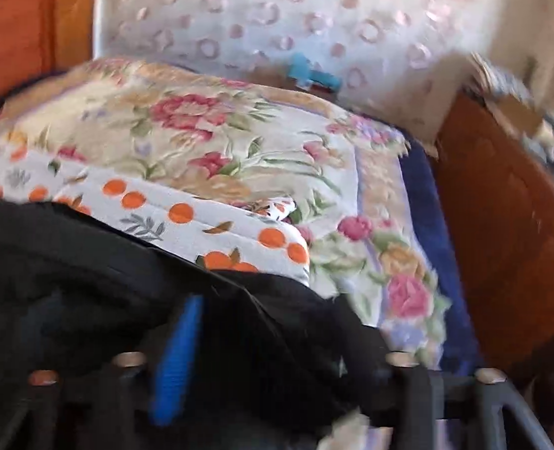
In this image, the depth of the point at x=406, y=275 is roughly 0.590 m.
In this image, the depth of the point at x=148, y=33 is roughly 1.568 m.
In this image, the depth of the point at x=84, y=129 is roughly 0.716 m.
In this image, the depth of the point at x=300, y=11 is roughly 1.419 m.
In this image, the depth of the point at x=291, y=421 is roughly 0.096 m.
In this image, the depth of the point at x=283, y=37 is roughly 1.535 m.
